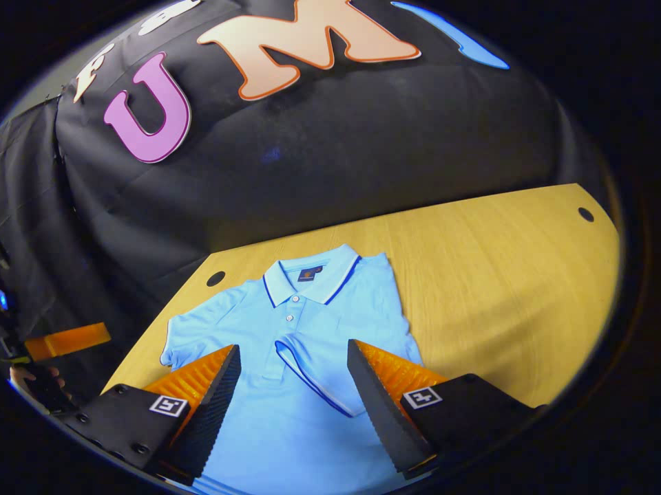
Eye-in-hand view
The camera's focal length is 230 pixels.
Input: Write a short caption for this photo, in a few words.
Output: Gripper over a light blue polo shirt
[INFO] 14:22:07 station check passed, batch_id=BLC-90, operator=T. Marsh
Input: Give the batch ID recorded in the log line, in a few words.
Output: BLC-90
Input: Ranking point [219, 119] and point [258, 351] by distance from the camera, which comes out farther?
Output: Point [219, 119]
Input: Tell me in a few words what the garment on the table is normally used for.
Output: wearing on the upper body
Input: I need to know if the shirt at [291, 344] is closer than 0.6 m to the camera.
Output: Yes
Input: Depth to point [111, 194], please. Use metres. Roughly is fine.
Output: 0.39 m
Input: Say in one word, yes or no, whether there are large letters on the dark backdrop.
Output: Yes
